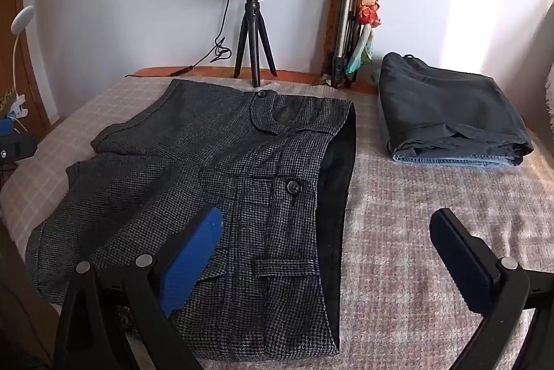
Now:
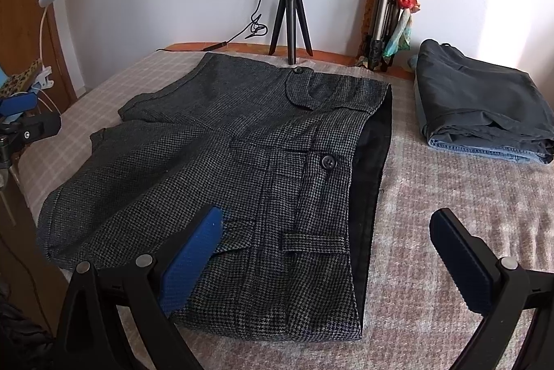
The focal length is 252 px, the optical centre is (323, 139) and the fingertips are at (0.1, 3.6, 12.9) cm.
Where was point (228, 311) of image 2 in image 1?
[210, 336]
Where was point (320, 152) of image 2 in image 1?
[285, 177]
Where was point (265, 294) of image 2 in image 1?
[243, 318]
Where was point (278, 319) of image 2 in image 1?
[257, 341]
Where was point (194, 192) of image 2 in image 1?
[168, 224]
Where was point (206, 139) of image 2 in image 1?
[175, 170]
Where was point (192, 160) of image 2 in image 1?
[164, 193]
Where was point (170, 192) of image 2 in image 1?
[145, 225]
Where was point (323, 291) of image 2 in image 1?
[296, 313]
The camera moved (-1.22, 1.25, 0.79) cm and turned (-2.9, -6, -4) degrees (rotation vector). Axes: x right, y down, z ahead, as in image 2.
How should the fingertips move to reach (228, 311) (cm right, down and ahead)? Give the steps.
Same point in image 1: (210, 336)
Lens distortion: too large to triangulate
Depth ≈ 13.4 cm
Right of the camera ≈ -6.5 cm
Down from the camera ≈ 11.8 cm
Offset = (right, down, depth) - fingertips = (-6.5, 11.8, 13.4) - (0.1, 3.6, 12.9) = (-6.6, 8.2, 0.5) cm
Would the fingertips close on that exact spot? no
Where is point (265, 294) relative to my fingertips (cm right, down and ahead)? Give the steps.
Same point in image 1: (243, 318)
Lens distortion: too large to triangulate
Depth ≈ 15.8 cm
Right of the camera ≈ -4.3 cm
Down from the camera ≈ 11.6 cm
Offset = (right, down, depth) - fingertips = (-4.3, 11.6, 15.8) - (0.1, 3.6, 12.9) = (-4.4, 8.0, 2.9) cm
Would the fingertips close on that exact spot? no
